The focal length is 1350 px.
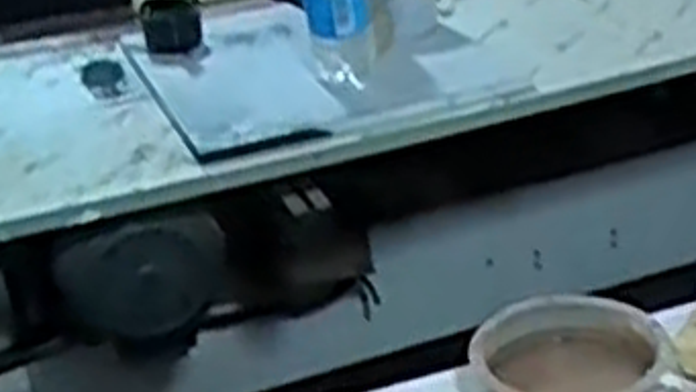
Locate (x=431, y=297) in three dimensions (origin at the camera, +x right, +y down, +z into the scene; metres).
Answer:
(0.107, 0.129, 1.718)

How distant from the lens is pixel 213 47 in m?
1.40

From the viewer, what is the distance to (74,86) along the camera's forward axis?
4.510ft

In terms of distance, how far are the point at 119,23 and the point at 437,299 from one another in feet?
1.80

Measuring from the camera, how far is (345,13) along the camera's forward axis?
1274 millimetres

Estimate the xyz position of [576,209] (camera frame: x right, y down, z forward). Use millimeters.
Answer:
(315, 18, 1843)

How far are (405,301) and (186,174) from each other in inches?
22.53

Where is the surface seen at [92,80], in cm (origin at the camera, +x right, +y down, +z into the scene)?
(-26.1, -11.8, 139.2)

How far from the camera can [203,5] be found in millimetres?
1433

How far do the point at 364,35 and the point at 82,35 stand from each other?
0.33 metres

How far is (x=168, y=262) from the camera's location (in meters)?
1.30

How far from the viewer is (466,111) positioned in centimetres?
126.5

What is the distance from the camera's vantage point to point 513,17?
1466 millimetres

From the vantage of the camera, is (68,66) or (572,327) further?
(68,66)

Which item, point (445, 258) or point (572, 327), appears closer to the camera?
point (572, 327)

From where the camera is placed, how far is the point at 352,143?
124.5 cm

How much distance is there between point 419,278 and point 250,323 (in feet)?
0.72

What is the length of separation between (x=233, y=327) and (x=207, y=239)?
1.380ft

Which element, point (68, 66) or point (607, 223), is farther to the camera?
point (607, 223)

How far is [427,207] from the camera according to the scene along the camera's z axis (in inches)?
66.53

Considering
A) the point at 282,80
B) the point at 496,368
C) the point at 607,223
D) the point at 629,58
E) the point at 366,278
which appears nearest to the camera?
the point at 496,368

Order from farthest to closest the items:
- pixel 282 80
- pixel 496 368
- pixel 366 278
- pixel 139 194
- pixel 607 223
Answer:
pixel 607 223
pixel 366 278
pixel 282 80
pixel 139 194
pixel 496 368

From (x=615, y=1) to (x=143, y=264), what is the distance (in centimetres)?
60.2
